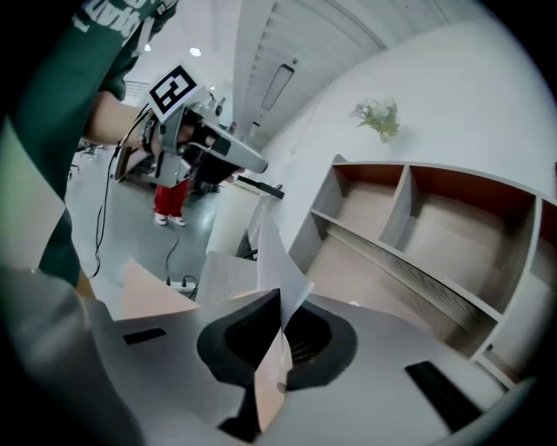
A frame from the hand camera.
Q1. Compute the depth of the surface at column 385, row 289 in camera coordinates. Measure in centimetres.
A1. The surface at column 385, row 289 sits about 30.8 cm away.

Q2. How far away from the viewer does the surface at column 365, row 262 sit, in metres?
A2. Its depth is about 0.397 m.

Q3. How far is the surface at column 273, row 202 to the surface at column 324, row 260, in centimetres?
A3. Somewhere around 102.9 cm.

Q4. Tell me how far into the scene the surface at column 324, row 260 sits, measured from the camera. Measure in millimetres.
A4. The camera is 570 mm from the surface at column 324, row 260.

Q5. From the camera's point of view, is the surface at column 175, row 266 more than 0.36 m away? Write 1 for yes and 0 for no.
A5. 1

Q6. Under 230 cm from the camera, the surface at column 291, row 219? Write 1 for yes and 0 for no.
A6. 1

